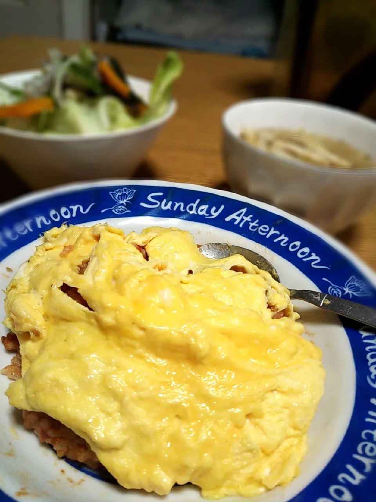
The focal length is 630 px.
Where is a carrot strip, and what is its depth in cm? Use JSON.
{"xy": [119, 86], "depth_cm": 55.0}
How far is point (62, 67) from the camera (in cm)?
54.0
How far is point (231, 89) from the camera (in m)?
0.757
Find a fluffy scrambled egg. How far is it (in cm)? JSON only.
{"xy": [165, 360], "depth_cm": 28.6}
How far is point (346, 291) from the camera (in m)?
0.338
